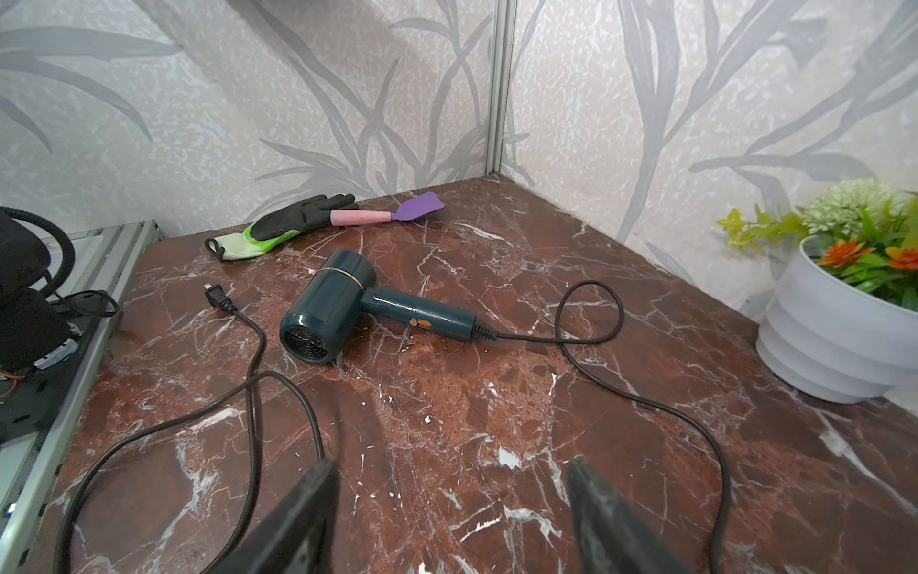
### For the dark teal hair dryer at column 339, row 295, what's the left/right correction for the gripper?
Best guess: 0.120 m left.

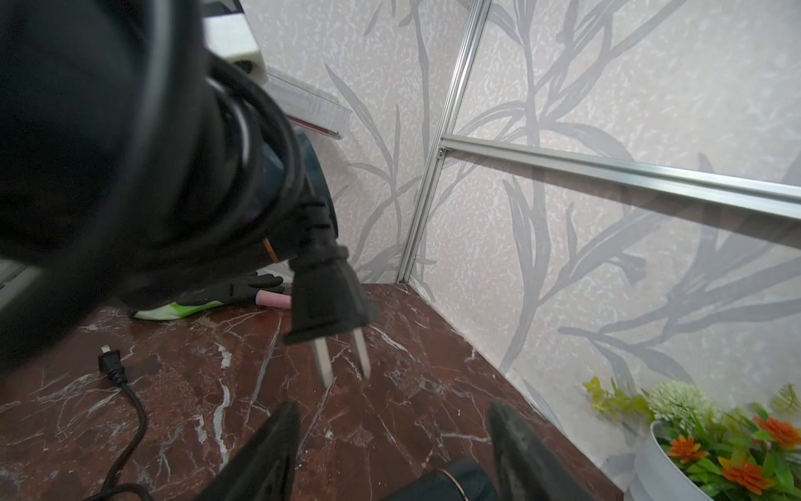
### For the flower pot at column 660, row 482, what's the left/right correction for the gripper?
Best guess: 0.284 m right.

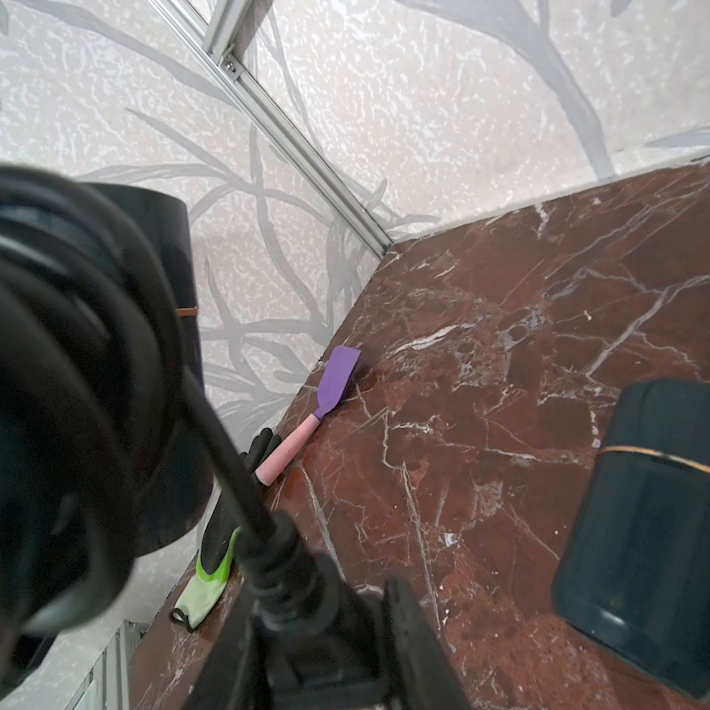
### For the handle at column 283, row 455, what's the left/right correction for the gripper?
Best guess: 0.053 m left.

